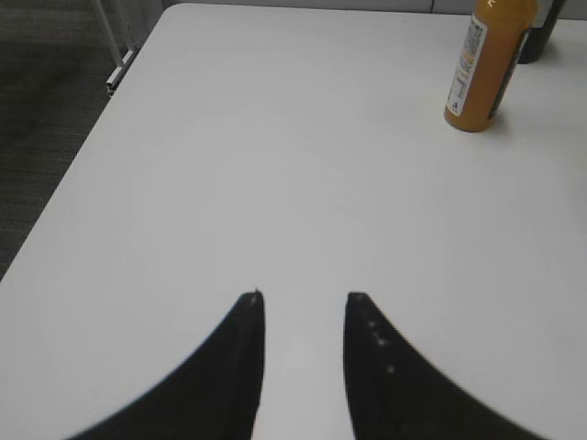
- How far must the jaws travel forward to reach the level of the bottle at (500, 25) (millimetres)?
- 338 millimeters
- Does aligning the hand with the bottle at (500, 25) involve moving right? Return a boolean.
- true
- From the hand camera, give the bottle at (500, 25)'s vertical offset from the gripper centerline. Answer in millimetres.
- 83 millimeters up
